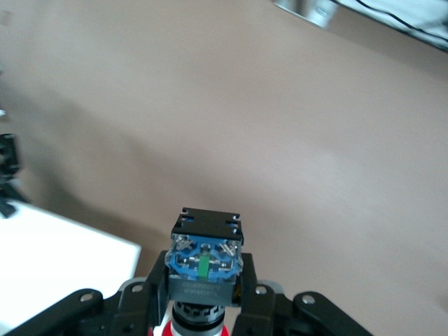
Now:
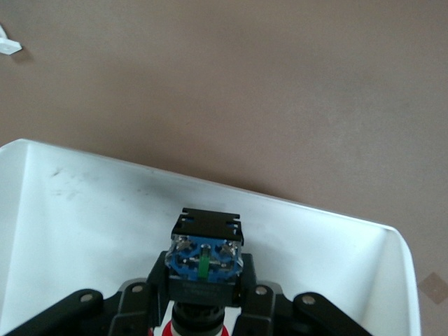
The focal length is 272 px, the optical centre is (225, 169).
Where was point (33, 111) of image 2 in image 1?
hidden
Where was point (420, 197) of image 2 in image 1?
hidden
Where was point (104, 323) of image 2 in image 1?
on the gripper
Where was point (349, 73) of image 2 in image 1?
[195, 143]
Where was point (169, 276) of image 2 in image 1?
on the gripper
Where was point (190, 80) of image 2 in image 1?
[101, 140]
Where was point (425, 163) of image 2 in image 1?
[239, 206]
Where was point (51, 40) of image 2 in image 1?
[21, 108]
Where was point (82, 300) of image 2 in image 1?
on the gripper
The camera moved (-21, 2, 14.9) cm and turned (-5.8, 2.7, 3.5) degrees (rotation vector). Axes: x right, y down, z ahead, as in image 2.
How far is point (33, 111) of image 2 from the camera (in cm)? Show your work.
Match in image 1: hidden, so can't triangulate
Estimated depth ≈ 35.3 cm
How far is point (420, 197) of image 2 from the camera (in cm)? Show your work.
Match in image 1: hidden, so can't triangulate
Estimated depth ≈ 28.8 cm
